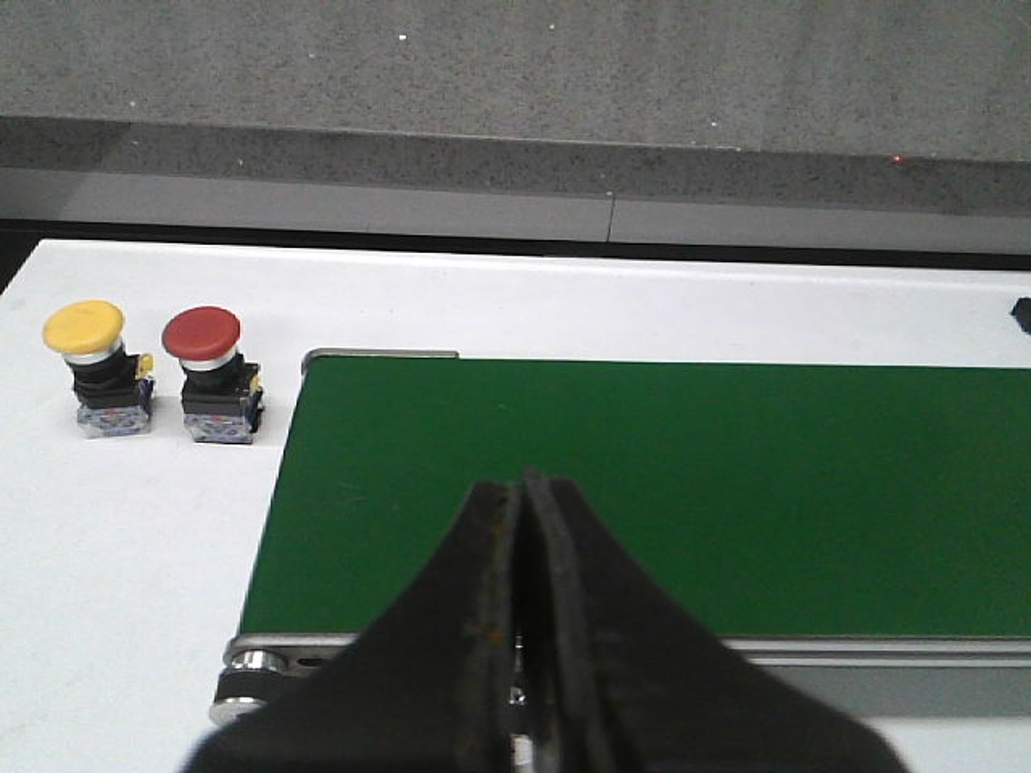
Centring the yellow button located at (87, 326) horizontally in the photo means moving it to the right.
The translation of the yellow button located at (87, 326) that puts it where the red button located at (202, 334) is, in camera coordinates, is 6 cm to the right, 0 cm down and 0 cm back.
